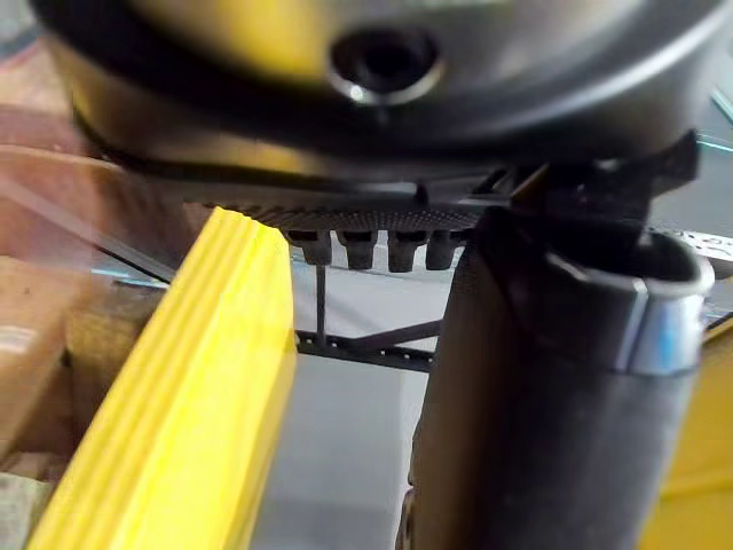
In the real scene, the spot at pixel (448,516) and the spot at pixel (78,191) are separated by 29.6 in, point to point.
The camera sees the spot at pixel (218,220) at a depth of 13.1 in.
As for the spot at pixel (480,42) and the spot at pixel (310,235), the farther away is the spot at pixel (310,235).
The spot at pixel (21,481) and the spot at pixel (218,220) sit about 12.8 in from each other.
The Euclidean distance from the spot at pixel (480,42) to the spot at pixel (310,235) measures 2.9 in.
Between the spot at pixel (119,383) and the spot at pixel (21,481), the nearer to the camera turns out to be the spot at pixel (119,383).
